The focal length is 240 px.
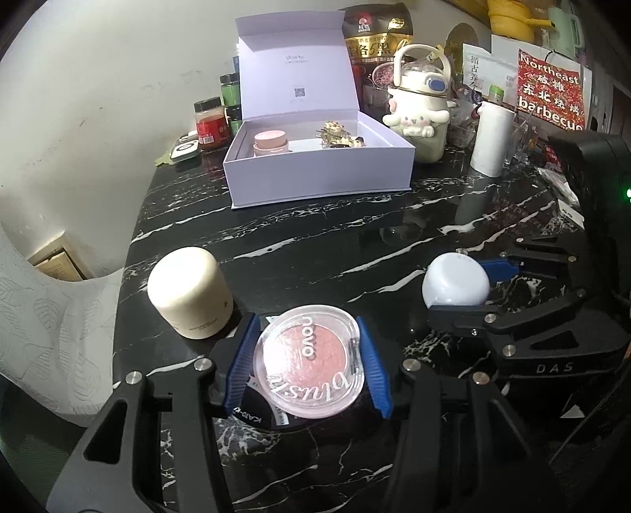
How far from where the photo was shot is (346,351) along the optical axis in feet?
0.351

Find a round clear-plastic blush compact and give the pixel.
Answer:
[310,361]

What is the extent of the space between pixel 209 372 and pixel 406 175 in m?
0.288

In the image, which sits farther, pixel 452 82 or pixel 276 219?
pixel 452 82

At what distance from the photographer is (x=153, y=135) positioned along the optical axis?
48.4 centimetres

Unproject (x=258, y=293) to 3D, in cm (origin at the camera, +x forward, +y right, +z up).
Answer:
(18.6, -3.8, -3.2)

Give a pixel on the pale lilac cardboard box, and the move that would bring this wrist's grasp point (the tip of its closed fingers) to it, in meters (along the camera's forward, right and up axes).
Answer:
(320, 174), offset (0.128, 0.014, 0.122)

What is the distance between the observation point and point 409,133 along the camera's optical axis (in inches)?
11.66

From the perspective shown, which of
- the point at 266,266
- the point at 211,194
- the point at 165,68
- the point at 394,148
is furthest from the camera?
the point at 165,68

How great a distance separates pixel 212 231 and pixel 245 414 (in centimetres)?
20.0

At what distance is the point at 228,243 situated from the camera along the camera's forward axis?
23.2 cm

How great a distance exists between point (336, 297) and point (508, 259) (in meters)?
0.140

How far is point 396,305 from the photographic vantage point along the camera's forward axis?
0.169 meters

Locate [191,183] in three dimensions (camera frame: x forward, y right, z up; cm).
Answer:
(34.7, -18.7, 11.2)

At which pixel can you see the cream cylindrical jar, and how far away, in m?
(189, 292), 0.129 m

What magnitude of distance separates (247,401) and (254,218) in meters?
0.197

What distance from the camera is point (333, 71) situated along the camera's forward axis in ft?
1.250

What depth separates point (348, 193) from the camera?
27.9 cm

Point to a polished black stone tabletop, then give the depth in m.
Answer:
[316, 237], 0.229 m

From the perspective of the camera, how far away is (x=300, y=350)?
0.349 ft

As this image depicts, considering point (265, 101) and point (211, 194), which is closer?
point (211, 194)
